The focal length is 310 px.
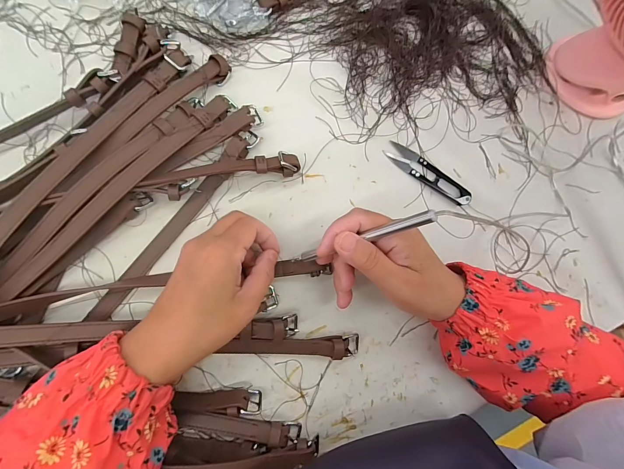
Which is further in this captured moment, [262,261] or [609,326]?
[609,326]

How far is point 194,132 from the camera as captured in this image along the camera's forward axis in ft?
0.946

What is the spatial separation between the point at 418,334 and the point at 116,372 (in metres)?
0.259

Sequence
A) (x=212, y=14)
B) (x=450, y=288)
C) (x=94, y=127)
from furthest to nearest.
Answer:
(x=212, y=14)
(x=94, y=127)
(x=450, y=288)

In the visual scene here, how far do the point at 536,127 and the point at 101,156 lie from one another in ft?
1.466

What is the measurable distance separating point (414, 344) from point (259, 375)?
15.5 centimetres

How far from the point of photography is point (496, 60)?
346mm

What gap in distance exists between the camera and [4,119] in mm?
283

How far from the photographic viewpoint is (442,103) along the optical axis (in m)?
0.343

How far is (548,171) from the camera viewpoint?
0.342 metres

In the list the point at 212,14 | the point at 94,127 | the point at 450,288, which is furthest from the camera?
the point at 212,14

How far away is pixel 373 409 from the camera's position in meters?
0.292

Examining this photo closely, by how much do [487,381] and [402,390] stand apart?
0.076 metres

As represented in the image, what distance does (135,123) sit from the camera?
282 millimetres

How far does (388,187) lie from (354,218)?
0.355ft

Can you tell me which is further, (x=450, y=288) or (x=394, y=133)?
(x=394, y=133)

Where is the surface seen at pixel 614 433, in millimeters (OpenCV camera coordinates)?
(215, 141, 218)

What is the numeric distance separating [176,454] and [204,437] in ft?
0.084

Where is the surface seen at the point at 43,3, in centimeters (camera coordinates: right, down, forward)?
(-26.5, -22.7, 30.2)

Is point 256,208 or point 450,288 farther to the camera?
point 256,208

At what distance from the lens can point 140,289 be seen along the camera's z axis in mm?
283

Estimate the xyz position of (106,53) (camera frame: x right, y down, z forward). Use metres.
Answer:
(-0.202, -0.178, 0.301)

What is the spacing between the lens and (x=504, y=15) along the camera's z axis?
13.85 inches
